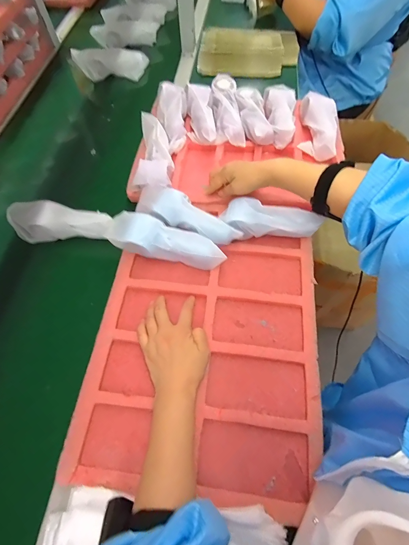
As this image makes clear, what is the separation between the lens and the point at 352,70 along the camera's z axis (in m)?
0.964

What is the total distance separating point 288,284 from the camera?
490 millimetres

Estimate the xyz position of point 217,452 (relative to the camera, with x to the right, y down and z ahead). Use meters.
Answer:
(0.018, 0.238, 0.379)

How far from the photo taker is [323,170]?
0.423 m

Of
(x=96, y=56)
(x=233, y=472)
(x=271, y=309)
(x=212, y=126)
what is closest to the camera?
(x=233, y=472)

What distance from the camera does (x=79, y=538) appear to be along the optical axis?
0.316 m

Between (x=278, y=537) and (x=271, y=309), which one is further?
(x=271, y=309)

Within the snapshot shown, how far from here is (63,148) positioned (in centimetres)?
102.6

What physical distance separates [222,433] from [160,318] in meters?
0.179

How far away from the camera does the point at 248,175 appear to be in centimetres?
48.5

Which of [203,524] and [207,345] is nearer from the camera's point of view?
[203,524]

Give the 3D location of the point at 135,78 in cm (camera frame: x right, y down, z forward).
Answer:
(-19.8, -55.5, 81.8)

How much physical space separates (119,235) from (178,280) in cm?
12.4

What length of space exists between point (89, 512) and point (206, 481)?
0.141 metres

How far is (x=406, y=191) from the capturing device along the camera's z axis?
0.350 meters

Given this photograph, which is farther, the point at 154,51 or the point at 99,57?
the point at 154,51

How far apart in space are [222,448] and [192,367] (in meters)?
0.112

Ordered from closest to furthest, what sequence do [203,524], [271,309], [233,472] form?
[203,524]
[233,472]
[271,309]

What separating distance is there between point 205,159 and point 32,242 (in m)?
0.396

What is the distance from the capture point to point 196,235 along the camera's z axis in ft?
1.590

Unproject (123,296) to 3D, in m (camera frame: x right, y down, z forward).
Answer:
(-0.135, 0.040, 0.478)

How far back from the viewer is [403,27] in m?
1.000

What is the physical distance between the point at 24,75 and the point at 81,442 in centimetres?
94.9
